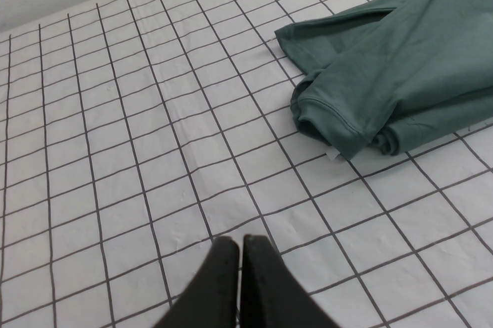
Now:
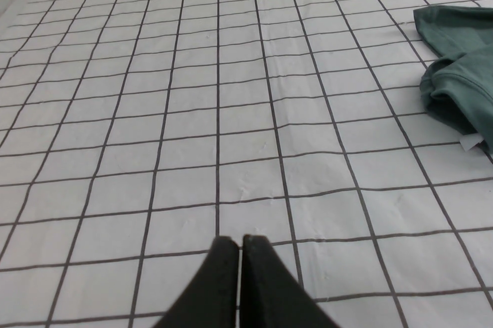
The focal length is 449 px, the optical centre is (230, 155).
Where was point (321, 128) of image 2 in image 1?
[224, 165]
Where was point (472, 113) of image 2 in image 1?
[329, 134]
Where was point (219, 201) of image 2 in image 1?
[161, 256]
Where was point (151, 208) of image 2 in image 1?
[108, 278]
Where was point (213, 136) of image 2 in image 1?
[140, 194]
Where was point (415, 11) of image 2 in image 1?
[276, 32]
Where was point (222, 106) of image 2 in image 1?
[140, 162]
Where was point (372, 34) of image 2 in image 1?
[247, 57]
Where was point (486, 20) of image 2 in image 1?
[332, 27]
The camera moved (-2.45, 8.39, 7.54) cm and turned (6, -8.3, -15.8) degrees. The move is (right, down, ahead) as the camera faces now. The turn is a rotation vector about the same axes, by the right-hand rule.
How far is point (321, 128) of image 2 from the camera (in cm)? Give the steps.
In image 1: (224, 165)
Lens distortion: small
Corrected for the turn = (224, 165) rotated by (-6, 8.3, 15.8) degrees = (280, 219)
Shift in y = 219 - 128 = 91 px
Pixels from centre = 219 - 155 = 64 px
Depth = (focal length * move down - pixels from centre * move ahead) / shift = (449 * 8.39 - 64 * 7.54) / 91 = (3767.11 - 482.56) / 91 = 3284.55 / 91 = 36.1 cm
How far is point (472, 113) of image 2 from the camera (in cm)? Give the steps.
In image 1: (329, 134)
Lens distortion: small
Corrected for the turn = (329, 134) rotated by (-6, 8.3, 15.8) degrees = (395, 219)
Shift in y = 219 - 113 = 106 px
Pixels from centre = 219 - 155 = 64 px
Depth = (focal length * move down - pixels from centre * move ahead) / shift = (449 * 8.39 - 64 * 7.54) / 106 = (3767.11 - 482.56) / 106 = 3284.55 / 106 = 31.0 cm
